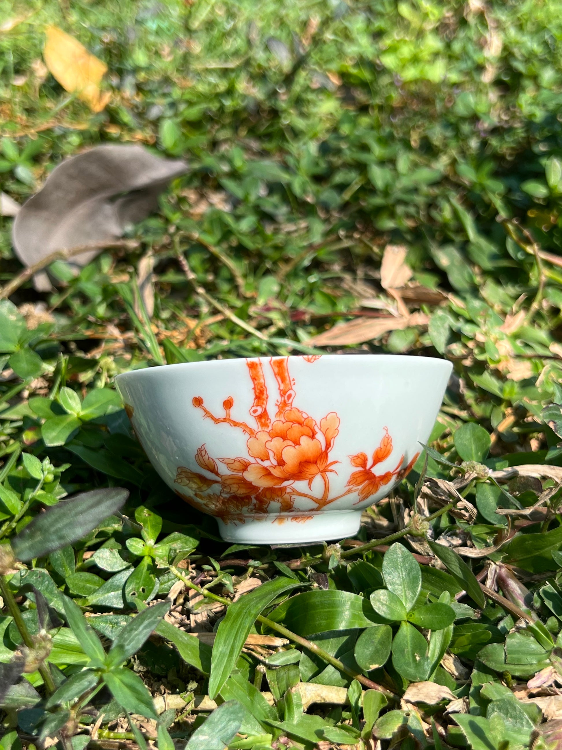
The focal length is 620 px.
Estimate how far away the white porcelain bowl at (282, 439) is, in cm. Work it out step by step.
Opposite edges: (115, 384), (451, 369)
Physical size ≈ 7.5 cm
Size in pixels = √((451 − 115)² + (384 − 369)²) = 336 px
Distance = focal length × physical size / size in pixels = 620 × 7.5 / 336 = 13.8 cm
